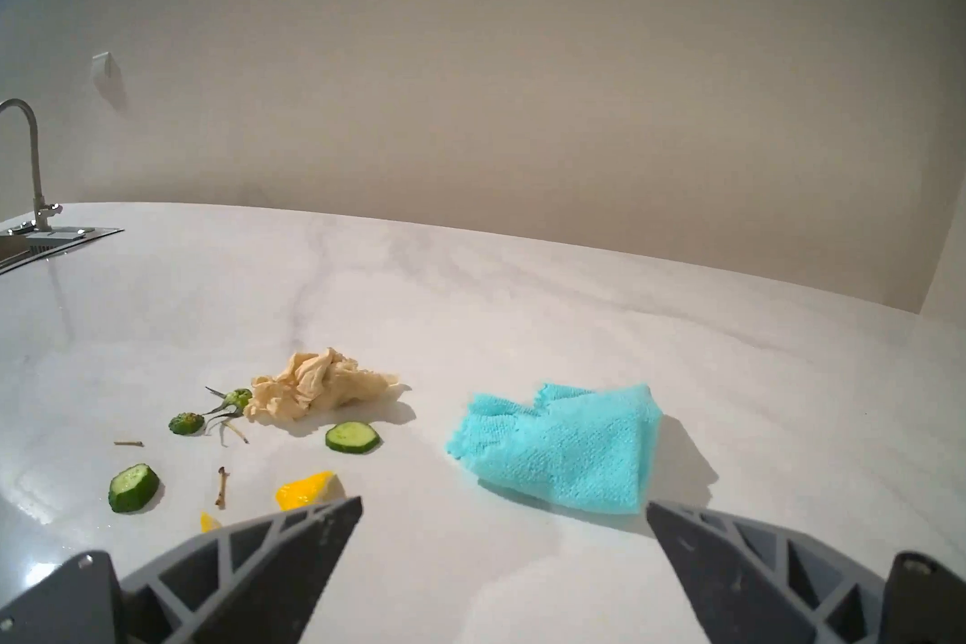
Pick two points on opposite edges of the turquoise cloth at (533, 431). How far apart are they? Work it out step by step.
Actual span: about 11.4 cm
Edge pixels: (463, 419), (653, 454)
Apparent span = sqrt((653 - 463)^2 + (454 - 419)^2) = 193 px
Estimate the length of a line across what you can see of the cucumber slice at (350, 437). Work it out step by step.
Actual span: about 3.1 cm
Edge pixels: (325, 437), (379, 437)
Apparent span = 379 - 325 = 54 px
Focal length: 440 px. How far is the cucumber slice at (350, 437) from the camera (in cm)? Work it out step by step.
Distance from the camera = focal length * actual span / apparent span = 440 * 3.1 / 54 = 25.3 cm
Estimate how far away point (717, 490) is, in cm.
24.8
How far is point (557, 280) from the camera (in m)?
0.594
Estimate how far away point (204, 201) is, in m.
1.036
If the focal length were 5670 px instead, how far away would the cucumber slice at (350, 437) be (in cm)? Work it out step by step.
Distance from the camera = focal length * actual span / apparent span = 5670 * 3.1 / 54 = 325.5 cm
